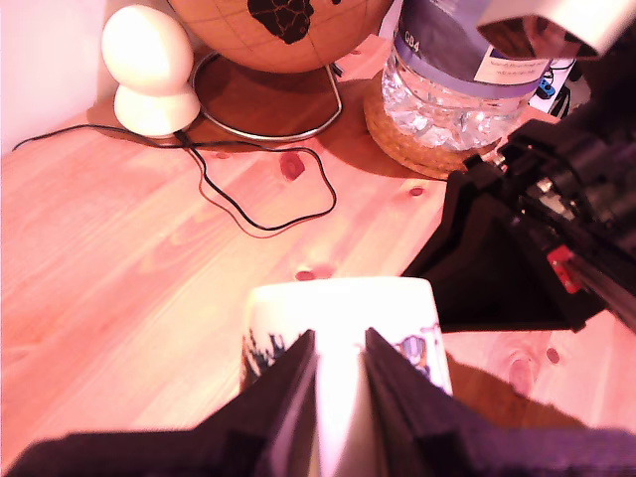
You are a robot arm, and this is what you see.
Prompt: The cup at <343, 308> vs pixel <417, 221>: is the first one nearer the camera?
Response: Yes

Prompt: Compute the depth of pixel <510, 379> in camera coordinates. (Unit: metres)
Response: Approximately 0.363 m

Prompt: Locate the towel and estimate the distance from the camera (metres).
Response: Not in this picture

